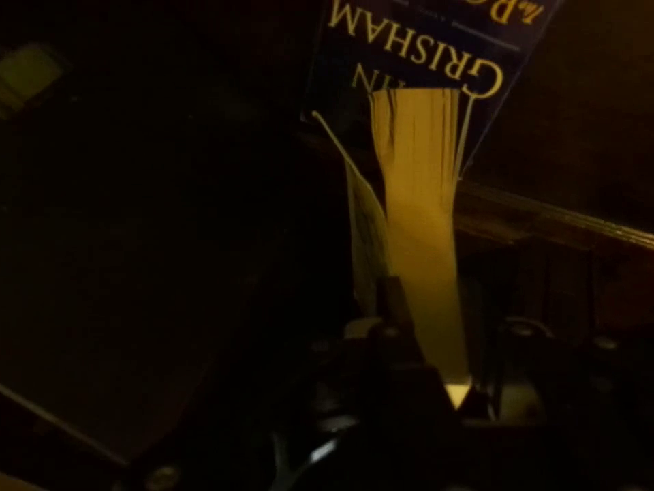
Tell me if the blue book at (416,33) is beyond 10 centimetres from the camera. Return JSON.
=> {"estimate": true}
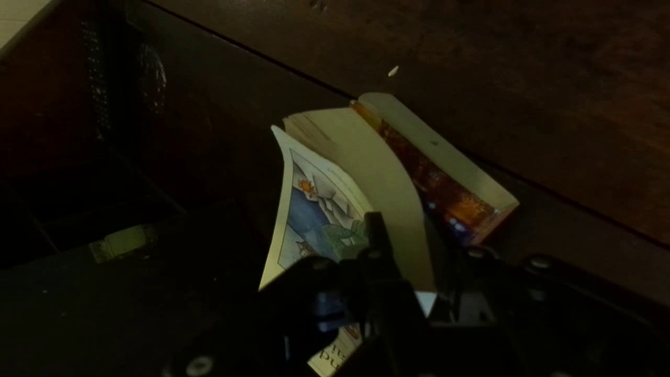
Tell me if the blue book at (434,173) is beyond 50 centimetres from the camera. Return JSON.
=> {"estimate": false}
